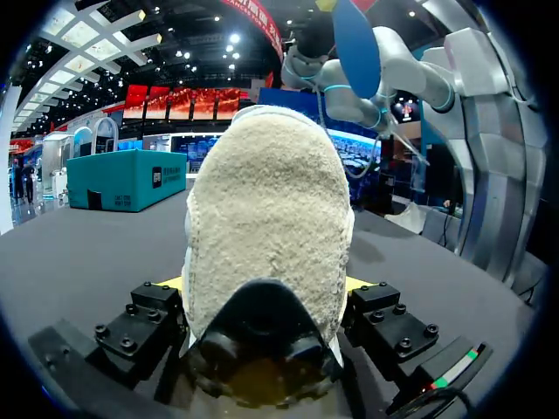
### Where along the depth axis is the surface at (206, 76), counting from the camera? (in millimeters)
5514 millimeters

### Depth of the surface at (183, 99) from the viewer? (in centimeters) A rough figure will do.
552 centimeters

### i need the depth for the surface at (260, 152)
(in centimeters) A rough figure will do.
6 centimeters

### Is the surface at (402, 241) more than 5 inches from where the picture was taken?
yes

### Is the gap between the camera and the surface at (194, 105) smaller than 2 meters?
no

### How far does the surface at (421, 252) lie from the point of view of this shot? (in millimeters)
221 millimeters

